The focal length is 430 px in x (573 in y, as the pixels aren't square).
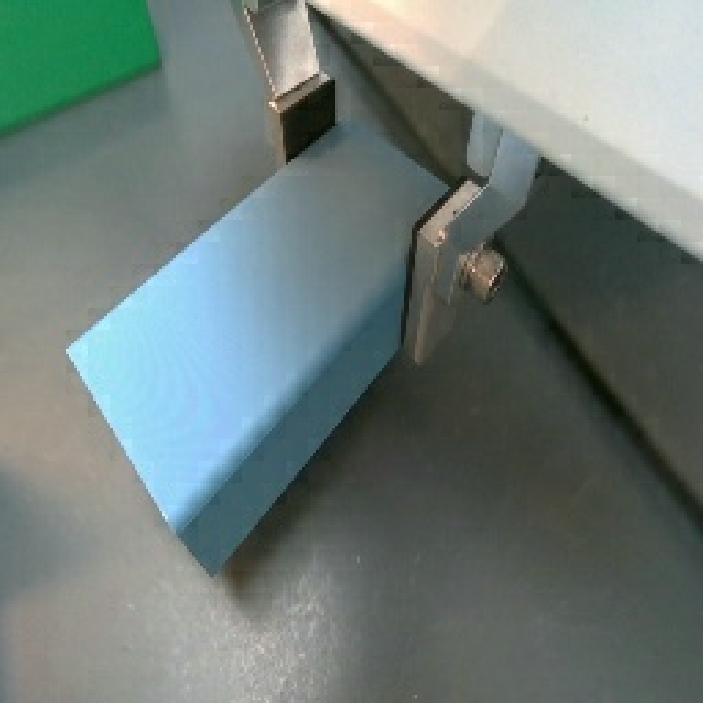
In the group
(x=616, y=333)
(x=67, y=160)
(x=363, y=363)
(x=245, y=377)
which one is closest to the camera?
(x=245, y=377)

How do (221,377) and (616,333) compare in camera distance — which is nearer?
(221,377)

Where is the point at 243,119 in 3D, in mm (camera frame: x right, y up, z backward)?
(-53, 92, -226)

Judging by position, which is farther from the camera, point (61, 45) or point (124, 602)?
point (61, 45)

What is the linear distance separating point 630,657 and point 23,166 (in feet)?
0.950

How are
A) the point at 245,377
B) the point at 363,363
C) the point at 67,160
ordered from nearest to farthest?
the point at 245,377 < the point at 363,363 < the point at 67,160

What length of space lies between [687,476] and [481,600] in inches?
2.93

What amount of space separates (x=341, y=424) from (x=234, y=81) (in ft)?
0.559

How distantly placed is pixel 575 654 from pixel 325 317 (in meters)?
0.105

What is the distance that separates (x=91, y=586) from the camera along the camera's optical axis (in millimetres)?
130

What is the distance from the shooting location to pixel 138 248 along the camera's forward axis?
18.8cm

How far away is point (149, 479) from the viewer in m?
0.098

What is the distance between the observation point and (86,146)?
0.706ft

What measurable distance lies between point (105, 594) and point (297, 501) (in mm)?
62

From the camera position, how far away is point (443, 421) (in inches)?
6.13

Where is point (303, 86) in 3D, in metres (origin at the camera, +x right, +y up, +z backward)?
(-0.013, 0.066, -0.141)

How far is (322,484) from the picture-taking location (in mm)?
145

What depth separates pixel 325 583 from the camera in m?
0.132

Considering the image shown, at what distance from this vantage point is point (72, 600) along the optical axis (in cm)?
12.9

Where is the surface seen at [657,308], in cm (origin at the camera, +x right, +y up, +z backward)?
(10.7, 1.1, -14.5)

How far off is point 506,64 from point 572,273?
11.5 centimetres

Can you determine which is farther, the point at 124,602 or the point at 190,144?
the point at 190,144

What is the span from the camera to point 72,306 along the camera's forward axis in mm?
174
